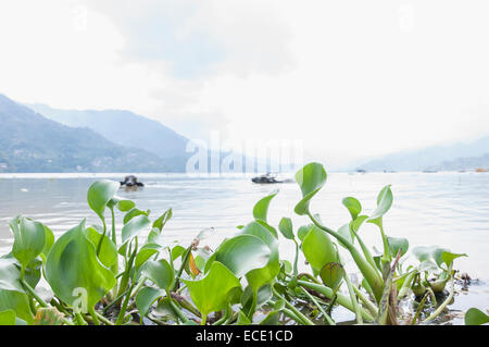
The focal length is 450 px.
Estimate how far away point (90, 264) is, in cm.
61.6
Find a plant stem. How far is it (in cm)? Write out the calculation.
Pixel: (358, 260)
Edge pixels: (310, 212), (383, 292)
Span in pixels = √((383 - 310)² + (292 - 212)²) = 108 px
Real span ≈ 18.3 cm
Depth = focal length × real span / span in pixels = 450 × 18.3 / 108 = 76.2 cm
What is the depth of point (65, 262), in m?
0.62
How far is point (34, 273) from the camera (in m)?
0.76
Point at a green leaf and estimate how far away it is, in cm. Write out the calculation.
Pixel: (77, 269)
Edge pixels: (62, 235), (93, 306)
Span in pixels = √((93 - 62)² + (306 - 235)²) = 77 px
Real span ≈ 10.7 cm
Depth = focal length × real span / span in pixels = 450 × 10.7 / 77 = 62.5 cm
